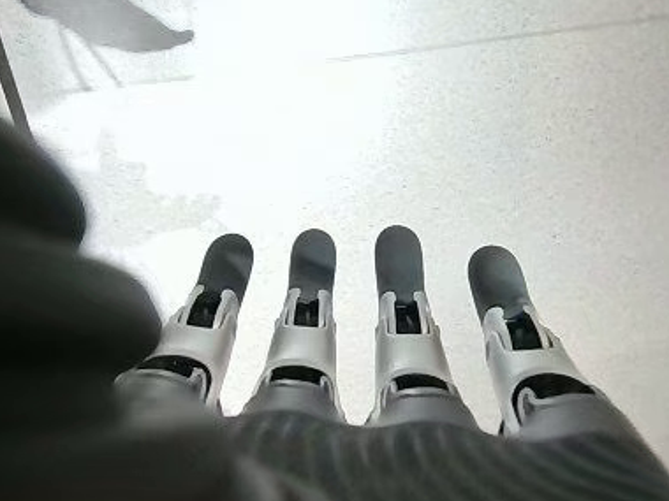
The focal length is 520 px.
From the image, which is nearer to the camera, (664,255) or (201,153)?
(201,153)

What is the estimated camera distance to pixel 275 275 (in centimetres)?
60.5

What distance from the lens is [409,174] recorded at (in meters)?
0.595

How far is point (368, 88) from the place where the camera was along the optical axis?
55.0cm

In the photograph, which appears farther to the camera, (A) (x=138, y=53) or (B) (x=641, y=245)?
(B) (x=641, y=245)

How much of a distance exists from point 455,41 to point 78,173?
40.8 cm

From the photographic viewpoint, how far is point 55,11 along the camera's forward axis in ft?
1.511

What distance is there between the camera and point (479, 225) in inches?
25.06

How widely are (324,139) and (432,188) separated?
0.458ft

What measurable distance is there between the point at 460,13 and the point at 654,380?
0.586 metres

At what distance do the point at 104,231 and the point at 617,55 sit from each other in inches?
23.15

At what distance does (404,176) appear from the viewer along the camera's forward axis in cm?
59.5

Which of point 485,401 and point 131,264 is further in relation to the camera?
point 485,401

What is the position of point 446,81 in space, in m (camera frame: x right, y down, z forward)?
(0.118, -0.180, 0.565)

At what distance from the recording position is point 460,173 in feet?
1.991

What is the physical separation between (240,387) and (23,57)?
431 millimetres

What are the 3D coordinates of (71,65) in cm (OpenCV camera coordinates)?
(-24.6, -17.3, 47.9)

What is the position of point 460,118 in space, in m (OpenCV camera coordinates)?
(0.138, -0.145, 0.584)

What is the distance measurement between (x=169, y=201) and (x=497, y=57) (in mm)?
380

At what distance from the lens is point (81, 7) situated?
464mm

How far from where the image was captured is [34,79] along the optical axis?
1.561 ft
